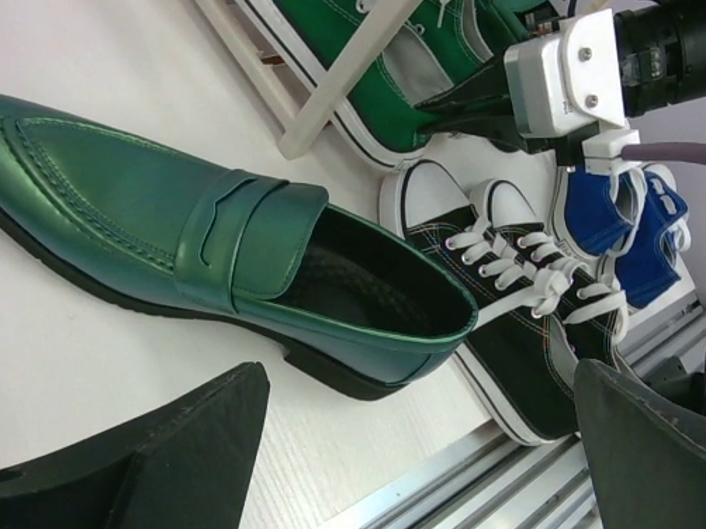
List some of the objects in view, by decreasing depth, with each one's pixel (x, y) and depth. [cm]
blue sneaker: [646, 270], 56.6 cm
blue sneaker: [594, 217], 54.3 cm
black canvas sneaker: [539, 315], 40.7 cm

